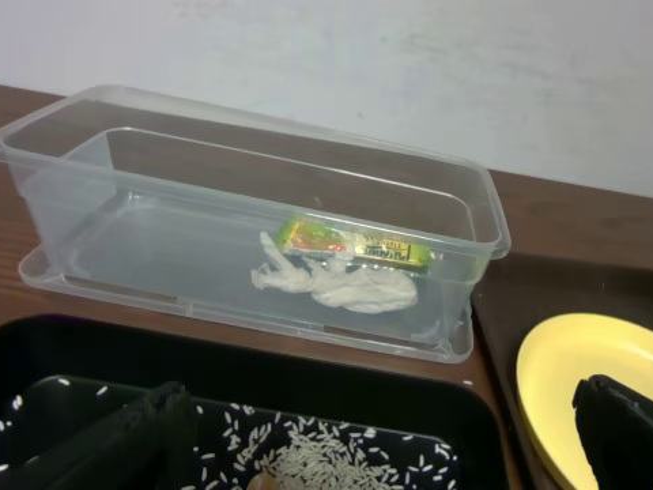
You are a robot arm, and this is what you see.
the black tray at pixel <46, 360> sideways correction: 18.3cm to the left
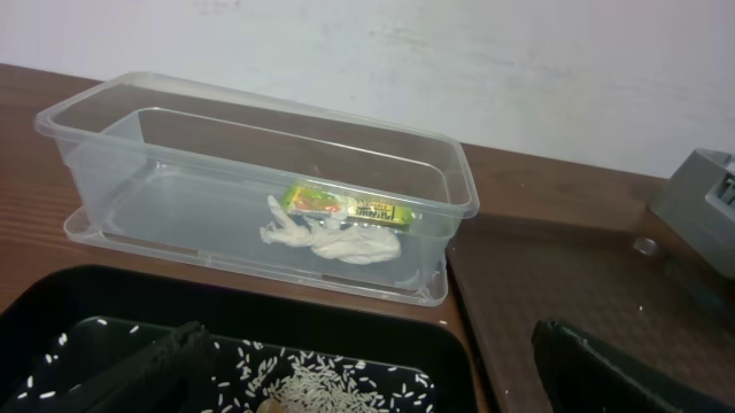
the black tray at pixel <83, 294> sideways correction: 18.3cm to the left
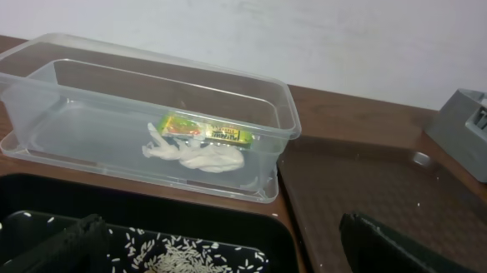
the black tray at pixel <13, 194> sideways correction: 18.3cm to the left
